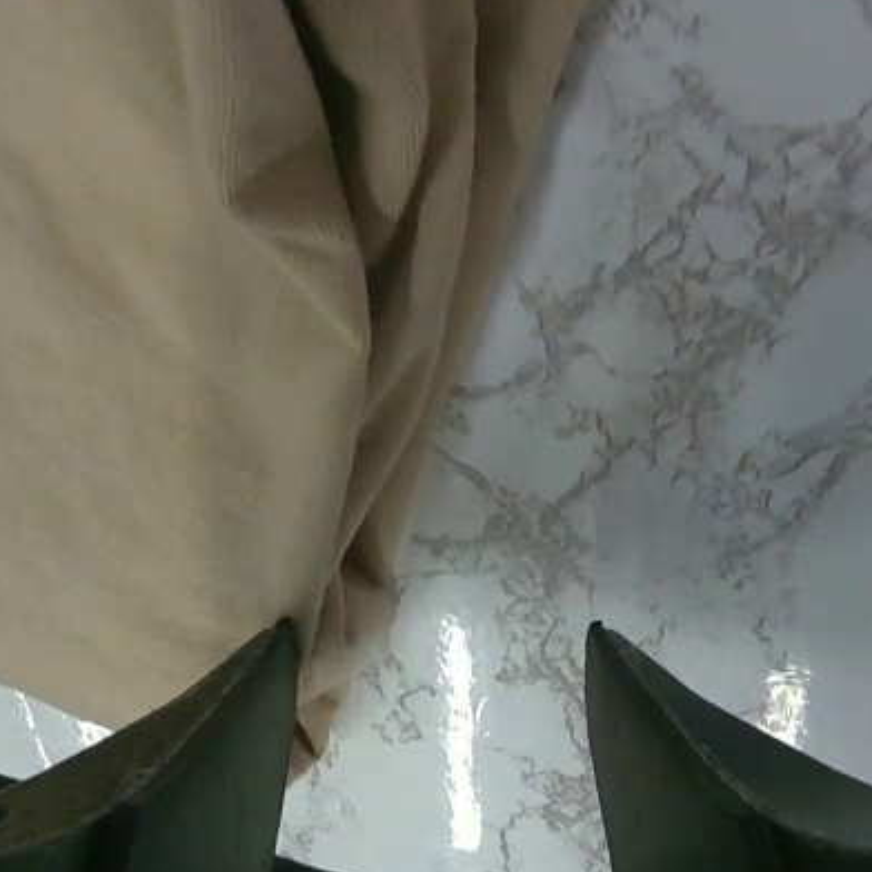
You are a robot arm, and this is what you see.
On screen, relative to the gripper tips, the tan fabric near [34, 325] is higher.
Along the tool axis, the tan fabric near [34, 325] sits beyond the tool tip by 4.1 centimeters.
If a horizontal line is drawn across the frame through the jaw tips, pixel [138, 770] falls below it.
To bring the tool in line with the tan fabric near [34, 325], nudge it left.
